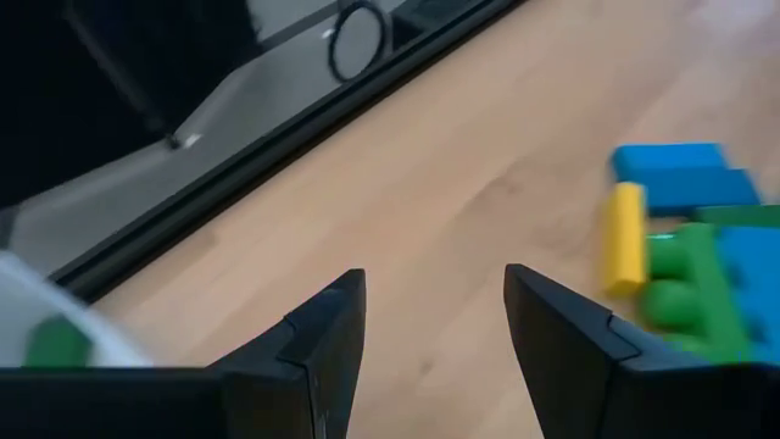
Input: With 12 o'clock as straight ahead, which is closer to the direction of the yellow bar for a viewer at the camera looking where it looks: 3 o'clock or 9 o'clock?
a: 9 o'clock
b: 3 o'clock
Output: b
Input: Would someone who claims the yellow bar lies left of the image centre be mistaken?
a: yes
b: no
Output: a
